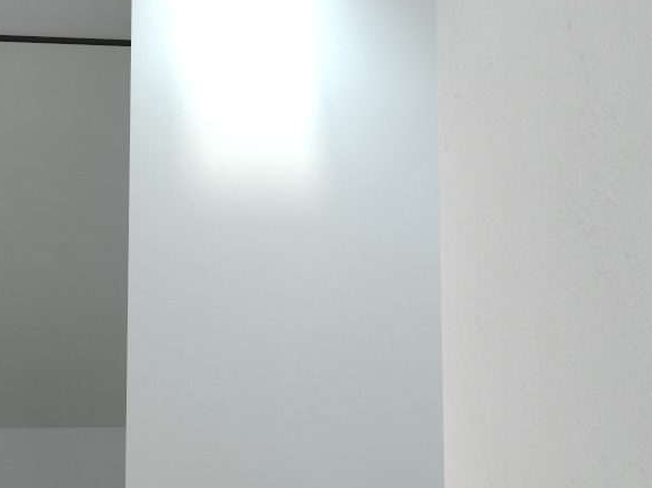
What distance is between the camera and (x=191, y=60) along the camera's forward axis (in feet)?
16.1

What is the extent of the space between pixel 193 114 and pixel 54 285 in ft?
11.8

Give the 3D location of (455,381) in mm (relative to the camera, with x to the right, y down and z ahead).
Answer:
(252, 268, 1965)

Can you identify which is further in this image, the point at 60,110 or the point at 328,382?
the point at 60,110

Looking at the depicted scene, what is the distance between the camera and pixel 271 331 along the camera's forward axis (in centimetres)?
482

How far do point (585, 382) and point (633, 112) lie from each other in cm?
38

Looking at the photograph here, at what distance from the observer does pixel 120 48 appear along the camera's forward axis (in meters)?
6.39

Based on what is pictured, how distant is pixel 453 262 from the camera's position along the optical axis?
1.99 meters

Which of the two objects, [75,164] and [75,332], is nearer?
[75,164]

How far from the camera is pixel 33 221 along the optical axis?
7.42 metres

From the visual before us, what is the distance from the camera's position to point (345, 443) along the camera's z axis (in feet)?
15.8

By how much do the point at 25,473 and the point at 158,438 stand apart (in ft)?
17.3

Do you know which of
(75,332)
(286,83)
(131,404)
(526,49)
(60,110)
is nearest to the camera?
(526,49)

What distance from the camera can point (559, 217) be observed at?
151 cm

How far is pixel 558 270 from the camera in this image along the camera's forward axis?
59.3 inches

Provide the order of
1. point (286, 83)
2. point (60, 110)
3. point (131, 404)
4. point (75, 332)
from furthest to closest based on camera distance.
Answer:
point (75, 332) → point (60, 110) → point (286, 83) → point (131, 404)

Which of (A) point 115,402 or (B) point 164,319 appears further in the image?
(A) point 115,402

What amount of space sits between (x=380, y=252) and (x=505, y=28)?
325 cm

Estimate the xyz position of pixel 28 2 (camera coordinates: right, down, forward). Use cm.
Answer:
(-182, -148, 607)

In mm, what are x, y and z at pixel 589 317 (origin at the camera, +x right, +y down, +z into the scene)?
(361, 102, 1403)

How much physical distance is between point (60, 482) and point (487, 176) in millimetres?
8428

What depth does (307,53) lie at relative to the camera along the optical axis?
502 centimetres

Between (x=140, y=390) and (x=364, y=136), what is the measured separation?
65.4 inches
